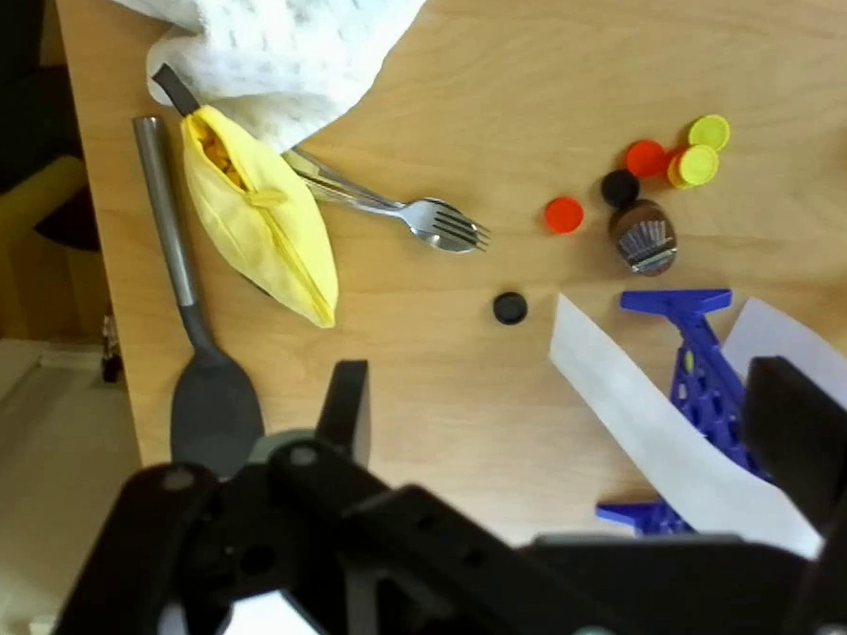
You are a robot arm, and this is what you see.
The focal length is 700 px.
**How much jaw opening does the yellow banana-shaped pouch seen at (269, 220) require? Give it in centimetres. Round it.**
Approximately 9 cm

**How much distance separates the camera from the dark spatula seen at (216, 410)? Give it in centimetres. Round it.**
Approximately 68 cm

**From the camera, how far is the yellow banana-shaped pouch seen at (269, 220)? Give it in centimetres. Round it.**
Approximately 55 cm

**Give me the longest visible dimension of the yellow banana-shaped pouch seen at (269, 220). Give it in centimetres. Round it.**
Approximately 21 cm

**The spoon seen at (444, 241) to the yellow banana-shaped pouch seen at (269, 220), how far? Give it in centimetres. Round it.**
Approximately 15 cm

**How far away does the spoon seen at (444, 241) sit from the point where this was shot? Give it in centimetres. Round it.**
Approximately 60 cm

